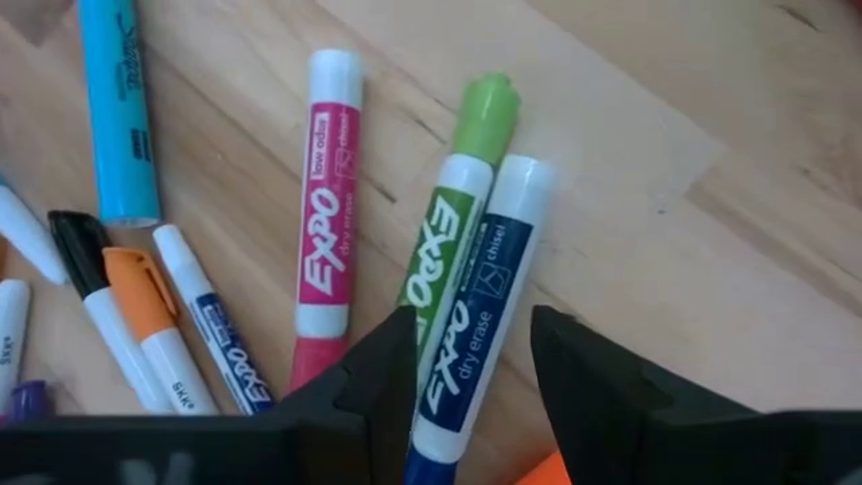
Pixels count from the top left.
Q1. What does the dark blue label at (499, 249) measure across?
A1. 0.6 inches

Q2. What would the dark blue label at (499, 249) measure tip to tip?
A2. 2.5 inches

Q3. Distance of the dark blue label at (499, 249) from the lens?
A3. 5.0 inches

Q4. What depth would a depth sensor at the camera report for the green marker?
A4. 5.2 inches

